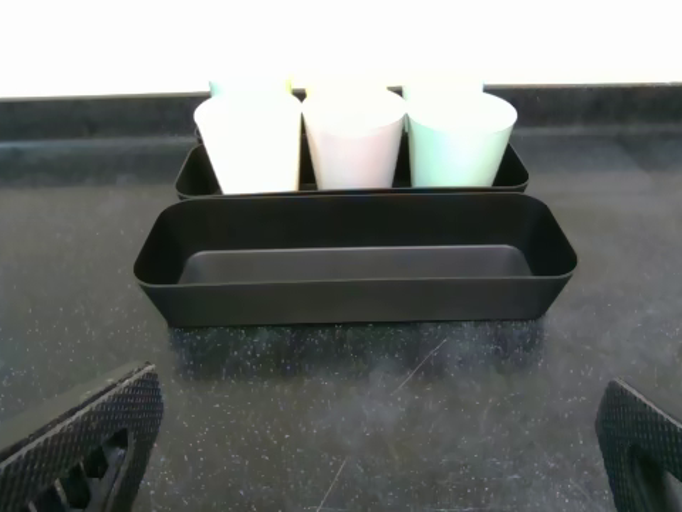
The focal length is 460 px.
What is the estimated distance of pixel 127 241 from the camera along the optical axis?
0.371 m

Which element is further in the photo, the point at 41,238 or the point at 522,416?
the point at 41,238

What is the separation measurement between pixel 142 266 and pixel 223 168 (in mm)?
100

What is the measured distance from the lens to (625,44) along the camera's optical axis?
19.13 inches

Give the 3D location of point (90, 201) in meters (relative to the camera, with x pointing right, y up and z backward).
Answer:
(-0.224, 0.049, -0.417)

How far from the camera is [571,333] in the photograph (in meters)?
0.283

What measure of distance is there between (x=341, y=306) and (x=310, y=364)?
4.0 cm

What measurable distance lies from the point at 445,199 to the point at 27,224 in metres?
0.345

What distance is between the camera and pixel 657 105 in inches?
19.23

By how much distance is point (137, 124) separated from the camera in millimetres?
519

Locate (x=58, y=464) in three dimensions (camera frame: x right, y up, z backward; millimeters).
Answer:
(-41, -31, -68)

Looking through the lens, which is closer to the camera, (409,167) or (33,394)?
(33,394)

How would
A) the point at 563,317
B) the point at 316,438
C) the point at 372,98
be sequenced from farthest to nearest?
the point at 372,98, the point at 563,317, the point at 316,438

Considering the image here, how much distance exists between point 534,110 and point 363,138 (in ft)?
0.877

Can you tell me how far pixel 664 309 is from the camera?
0.962 ft

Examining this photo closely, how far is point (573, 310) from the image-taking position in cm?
29.7

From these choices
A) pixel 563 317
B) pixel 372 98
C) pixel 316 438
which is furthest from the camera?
pixel 372 98

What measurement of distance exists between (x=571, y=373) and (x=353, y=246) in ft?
0.563

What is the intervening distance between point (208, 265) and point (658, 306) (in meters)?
0.315

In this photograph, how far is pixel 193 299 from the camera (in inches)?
11.01

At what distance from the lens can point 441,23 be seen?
0.483m

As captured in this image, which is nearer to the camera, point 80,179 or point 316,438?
point 316,438

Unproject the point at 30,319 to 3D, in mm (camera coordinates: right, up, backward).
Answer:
(-203, -41, -306)
